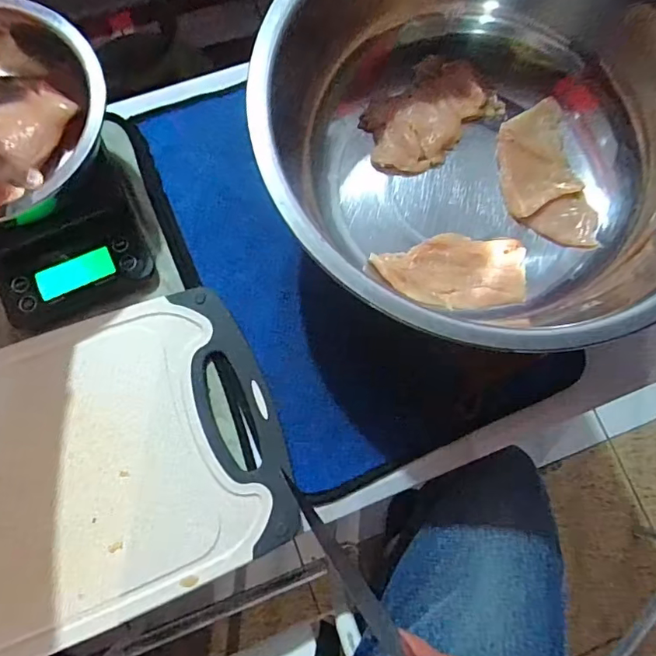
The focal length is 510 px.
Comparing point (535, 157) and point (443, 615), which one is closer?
point (443, 615)

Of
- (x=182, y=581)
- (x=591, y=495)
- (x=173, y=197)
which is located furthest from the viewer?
(x=591, y=495)

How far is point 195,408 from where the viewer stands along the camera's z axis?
428mm

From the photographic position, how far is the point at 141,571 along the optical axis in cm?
39.6

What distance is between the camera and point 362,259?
45.1cm

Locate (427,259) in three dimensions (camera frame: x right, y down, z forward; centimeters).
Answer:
(9.0, -6.1, 46.1)

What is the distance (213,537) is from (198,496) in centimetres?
3.4

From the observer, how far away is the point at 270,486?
1.361 feet

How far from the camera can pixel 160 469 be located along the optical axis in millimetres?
416

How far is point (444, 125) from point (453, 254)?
12.6cm

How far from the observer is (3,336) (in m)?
0.437

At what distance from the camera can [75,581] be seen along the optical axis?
15.35 inches

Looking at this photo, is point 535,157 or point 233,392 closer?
point 233,392

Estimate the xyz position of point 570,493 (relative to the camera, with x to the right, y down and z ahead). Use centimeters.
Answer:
(44.7, 30.4, 94.6)

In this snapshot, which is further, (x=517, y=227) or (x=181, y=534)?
(x=517, y=227)

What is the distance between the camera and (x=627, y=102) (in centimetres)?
43.6

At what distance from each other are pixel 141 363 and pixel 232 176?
192mm

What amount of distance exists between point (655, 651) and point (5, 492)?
3.325ft

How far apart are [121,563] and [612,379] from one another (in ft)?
1.414

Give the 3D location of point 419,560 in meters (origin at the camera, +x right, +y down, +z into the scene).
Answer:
(0.079, 0.202, 0.446)

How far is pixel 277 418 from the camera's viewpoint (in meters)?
0.426

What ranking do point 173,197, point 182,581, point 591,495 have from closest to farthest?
point 182,581
point 173,197
point 591,495

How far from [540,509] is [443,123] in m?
0.380
